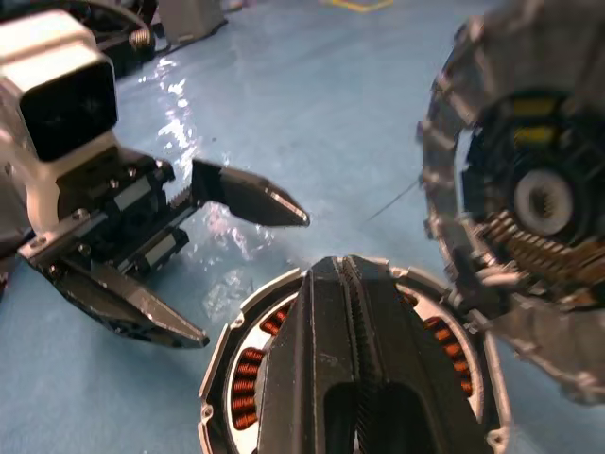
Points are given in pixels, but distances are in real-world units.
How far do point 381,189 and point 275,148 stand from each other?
105 millimetres

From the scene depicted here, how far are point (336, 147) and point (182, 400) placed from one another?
0.203 meters

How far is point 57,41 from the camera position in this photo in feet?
0.448

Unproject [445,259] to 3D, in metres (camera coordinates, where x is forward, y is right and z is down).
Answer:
(0.130, 0.051, 0.011)

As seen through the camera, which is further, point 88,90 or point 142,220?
point 142,220

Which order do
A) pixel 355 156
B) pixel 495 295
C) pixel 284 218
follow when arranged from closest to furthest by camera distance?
pixel 495 295 → pixel 284 218 → pixel 355 156

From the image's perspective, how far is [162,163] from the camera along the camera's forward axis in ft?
0.616

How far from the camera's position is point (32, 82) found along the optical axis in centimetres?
12.7

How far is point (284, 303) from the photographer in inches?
5.85

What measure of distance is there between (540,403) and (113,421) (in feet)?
0.541

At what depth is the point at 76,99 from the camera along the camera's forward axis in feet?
0.468

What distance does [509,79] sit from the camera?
87 mm

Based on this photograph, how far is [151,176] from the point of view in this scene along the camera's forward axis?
0.181 metres

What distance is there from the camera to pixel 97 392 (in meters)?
0.167

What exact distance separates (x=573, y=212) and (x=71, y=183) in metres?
0.183

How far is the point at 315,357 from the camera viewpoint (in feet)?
0.203

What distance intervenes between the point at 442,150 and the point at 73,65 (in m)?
0.134

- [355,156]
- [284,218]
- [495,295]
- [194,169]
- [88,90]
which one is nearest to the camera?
[495,295]

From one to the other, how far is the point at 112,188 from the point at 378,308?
0.143m

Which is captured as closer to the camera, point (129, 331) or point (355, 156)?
point (129, 331)

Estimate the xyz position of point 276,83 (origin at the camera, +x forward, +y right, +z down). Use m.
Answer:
(0.414, -0.025, -0.162)

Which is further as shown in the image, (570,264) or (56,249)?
(56,249)

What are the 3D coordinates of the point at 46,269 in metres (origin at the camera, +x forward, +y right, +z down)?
(0.147, -0.100, 0.016)
